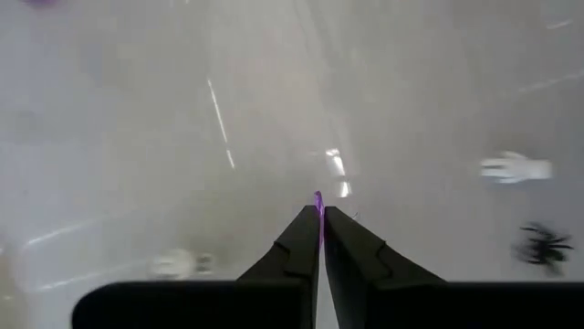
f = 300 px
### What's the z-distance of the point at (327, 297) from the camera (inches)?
roughly 6.8 in

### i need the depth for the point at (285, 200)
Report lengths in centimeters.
roughly 17.8 cm

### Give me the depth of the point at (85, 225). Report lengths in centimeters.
roughly 18.0 cm

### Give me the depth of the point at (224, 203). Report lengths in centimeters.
roughly 17.9 cm

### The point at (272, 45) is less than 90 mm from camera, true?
no

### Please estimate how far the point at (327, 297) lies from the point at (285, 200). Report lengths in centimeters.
roughly 6.2 cm

